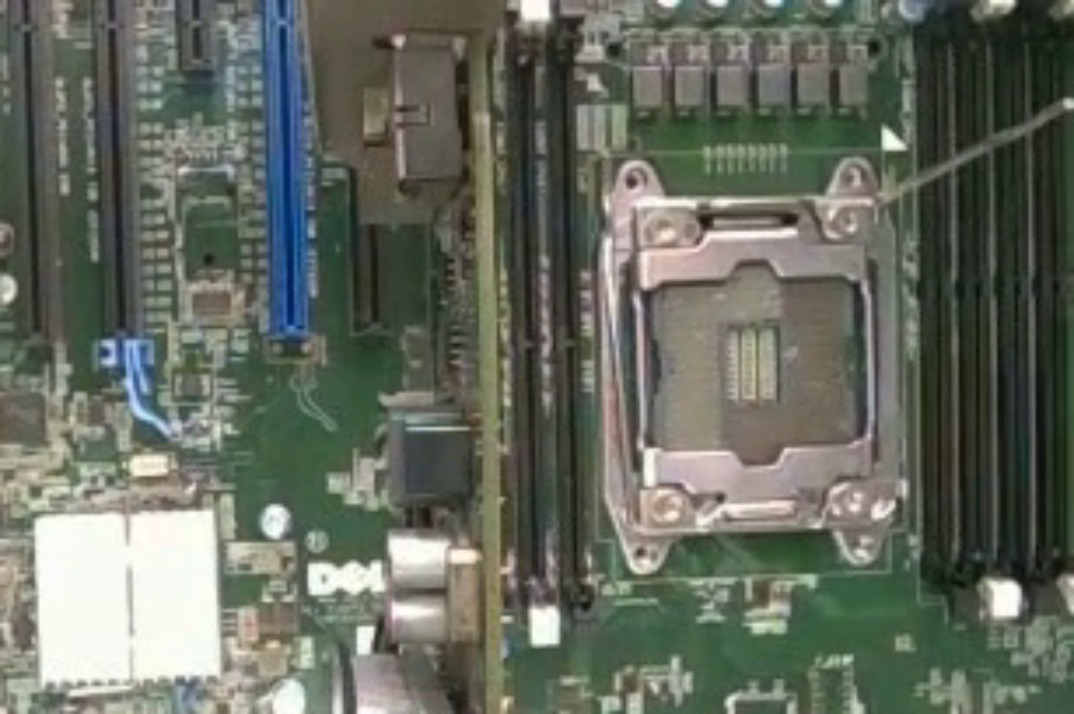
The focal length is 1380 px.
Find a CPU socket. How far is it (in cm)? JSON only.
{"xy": [750, 320], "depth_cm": 34.5}
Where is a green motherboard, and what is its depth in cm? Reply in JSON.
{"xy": [725, 712], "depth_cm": 35.1}
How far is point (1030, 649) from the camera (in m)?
0.355
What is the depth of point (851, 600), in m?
0.351
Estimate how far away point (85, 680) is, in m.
0.338
